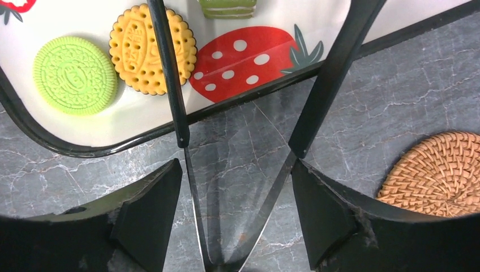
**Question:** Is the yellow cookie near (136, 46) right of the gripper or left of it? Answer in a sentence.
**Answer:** The side of the gripper that the yellow cookie near (136, 46) is on is the left.

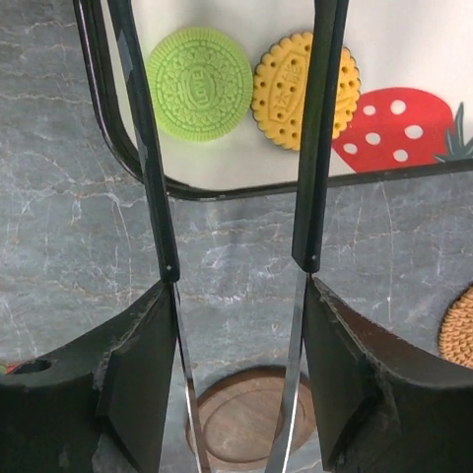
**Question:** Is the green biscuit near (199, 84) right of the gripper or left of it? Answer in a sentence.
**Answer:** The side of the gripper that the green biscuit near (199, 84) is on is the left.

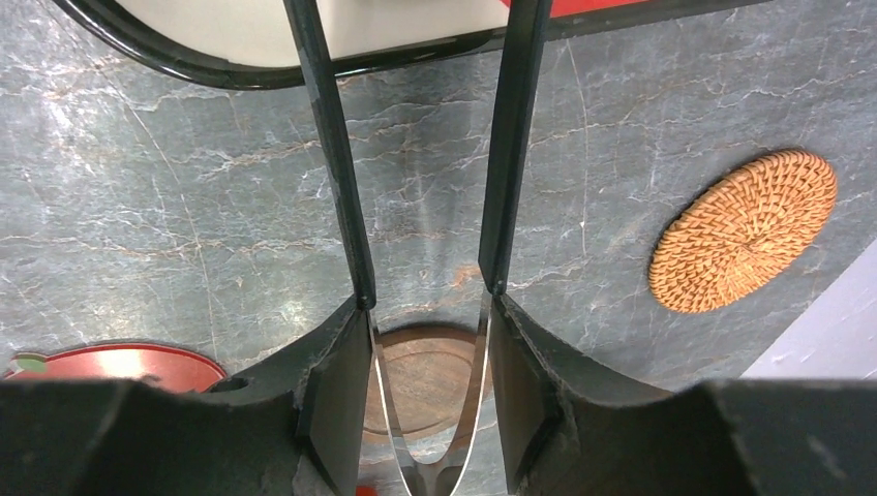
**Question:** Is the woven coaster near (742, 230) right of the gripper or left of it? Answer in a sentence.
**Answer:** The side of the gripper that the woven coaster is on is the right.

